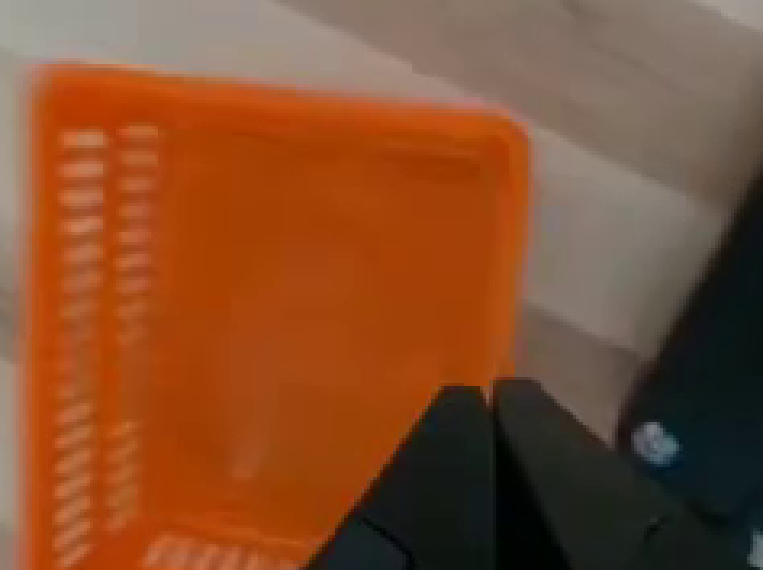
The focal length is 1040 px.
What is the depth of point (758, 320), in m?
0.244
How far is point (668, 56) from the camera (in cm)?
25.7
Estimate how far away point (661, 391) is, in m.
0.252
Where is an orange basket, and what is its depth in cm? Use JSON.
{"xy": [272, 259], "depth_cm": 28.8}
